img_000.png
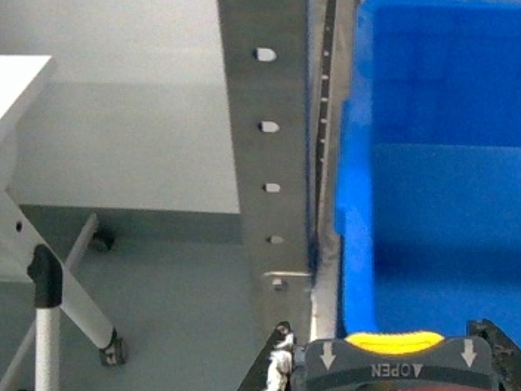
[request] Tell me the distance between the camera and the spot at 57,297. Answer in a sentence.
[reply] The spot at 57,297 has a depth from the camera of 1053mm.
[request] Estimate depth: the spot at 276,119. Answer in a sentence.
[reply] Looking through the camera, the spot at 276,119 is about 367mm away.
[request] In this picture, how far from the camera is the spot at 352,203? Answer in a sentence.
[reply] The spot at 352,203 has a depth from the camera of 380mm.
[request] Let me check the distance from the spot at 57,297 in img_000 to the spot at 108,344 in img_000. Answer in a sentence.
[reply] The direct distance between the spot at 57,297 in img_000 and the spot at 108,344 in img_000 works out to 337mm.
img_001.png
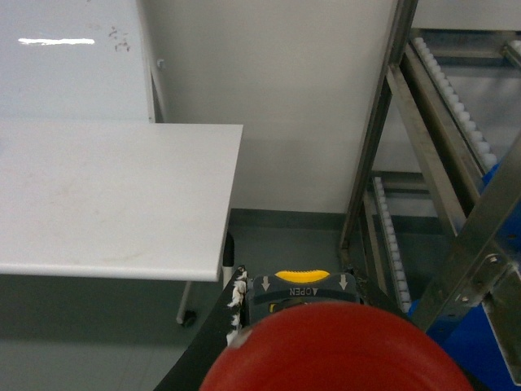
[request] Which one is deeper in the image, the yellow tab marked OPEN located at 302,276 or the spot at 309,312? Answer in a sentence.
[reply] Of the spot at 309,312 and the yellow tab marked OPEN located at 302,276, the more remote from the camera is the yellow tab marked OPEN located at 302,276.
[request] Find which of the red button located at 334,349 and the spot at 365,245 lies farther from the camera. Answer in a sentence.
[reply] Given the red button located at 334,349 and the spot at 365,245, the farther one from the lens is the spot at 365,245.
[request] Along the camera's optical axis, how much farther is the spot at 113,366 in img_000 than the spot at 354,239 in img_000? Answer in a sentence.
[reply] The front-to-back separation from the spot at 354,239 in img_000 back to the spot at 113,366 in img_000 is 1045mm.
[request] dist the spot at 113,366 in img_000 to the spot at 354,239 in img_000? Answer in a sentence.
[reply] Measured point to point, the spot at 113,366 in img_000 and the spot at 354,239 in img_000 are 1174mm apart.
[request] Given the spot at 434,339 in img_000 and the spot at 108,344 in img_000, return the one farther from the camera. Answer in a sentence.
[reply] Between the spot at 434,339 in img_000 and the spot at 108,344 in img_000, the one lying at greater depth is the spot at 108,344 in img_000.
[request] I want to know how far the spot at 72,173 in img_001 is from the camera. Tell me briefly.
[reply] The depth of the spot at 72,173 in img_001 is 715mm.
